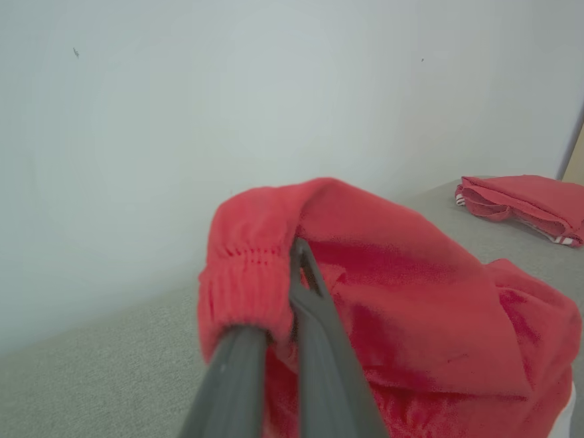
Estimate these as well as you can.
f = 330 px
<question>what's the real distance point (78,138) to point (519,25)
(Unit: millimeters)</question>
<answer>1007 mm</answer>
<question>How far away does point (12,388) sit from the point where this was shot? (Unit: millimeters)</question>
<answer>252 mm</answer>
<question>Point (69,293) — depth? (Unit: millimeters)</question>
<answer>431 mm</answer>
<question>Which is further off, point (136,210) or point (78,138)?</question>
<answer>point (136,210)</answer>
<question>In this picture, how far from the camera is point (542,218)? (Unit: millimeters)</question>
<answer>412 mm</answer>
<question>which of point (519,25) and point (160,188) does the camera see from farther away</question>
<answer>point (519,25)</answer>
